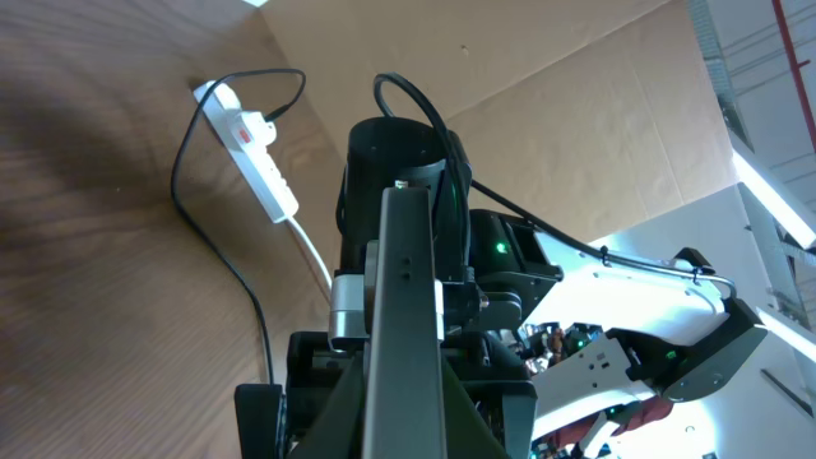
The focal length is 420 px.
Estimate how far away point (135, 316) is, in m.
0.334
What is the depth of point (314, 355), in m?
0.203
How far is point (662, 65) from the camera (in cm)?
84.5
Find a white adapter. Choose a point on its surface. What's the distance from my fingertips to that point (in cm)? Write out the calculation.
Where the fingertips would meet: at (407, 377), depth ≈ 9.5 cm
White adapter: at (245, 131), depth ≈ 54.3 cm
Forward = object depth − fingertip depth = 54.3 − 9.5 = 44.8 cm
Right of the fingertips ≈ -21.7 cm
Down from the fingertips ≈ -16.3 cm
Distance = √(forward² + right² + down²) = √(44.8² + (-21.7)² + (-16.3)²) = 52.4 cm
